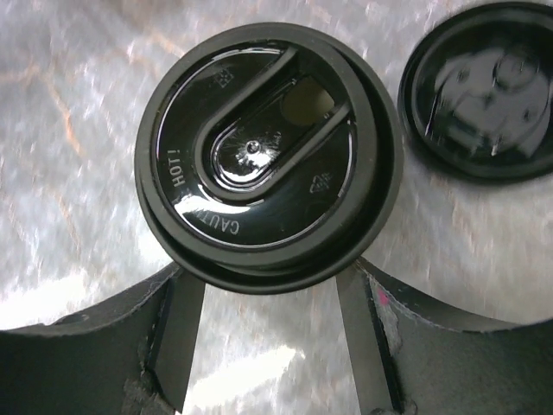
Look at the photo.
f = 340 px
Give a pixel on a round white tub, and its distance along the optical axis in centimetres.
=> I don't see a round white tub.
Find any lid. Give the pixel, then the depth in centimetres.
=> (x=259, y=147), 10.4cm
